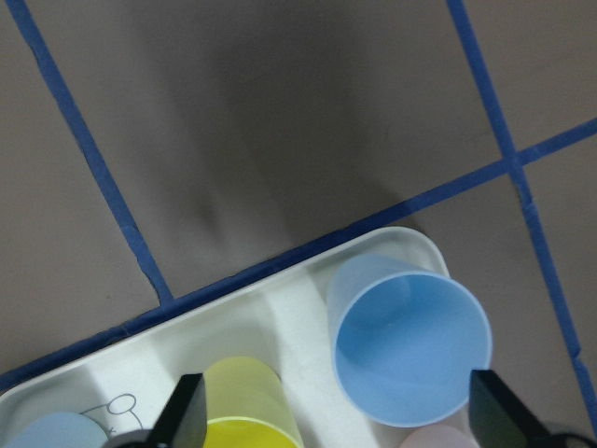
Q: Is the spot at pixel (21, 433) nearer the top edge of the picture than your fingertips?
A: No
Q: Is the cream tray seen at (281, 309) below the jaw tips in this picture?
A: No
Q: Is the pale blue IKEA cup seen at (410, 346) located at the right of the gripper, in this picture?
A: Yes
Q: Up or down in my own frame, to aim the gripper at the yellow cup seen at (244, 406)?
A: Down
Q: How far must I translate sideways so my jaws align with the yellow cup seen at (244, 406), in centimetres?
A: 3.9 cm left
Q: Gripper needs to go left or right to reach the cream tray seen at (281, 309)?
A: Left
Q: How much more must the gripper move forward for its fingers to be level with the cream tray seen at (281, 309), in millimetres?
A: Roughly 106 mm
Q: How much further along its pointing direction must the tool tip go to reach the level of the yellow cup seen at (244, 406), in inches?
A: Roughly 1.6 in
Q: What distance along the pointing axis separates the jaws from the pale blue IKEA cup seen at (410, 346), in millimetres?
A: Roughly 86 mm
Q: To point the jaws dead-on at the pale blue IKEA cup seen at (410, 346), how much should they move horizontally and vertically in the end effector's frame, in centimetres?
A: 5.1 cm right; 2.1 cm down
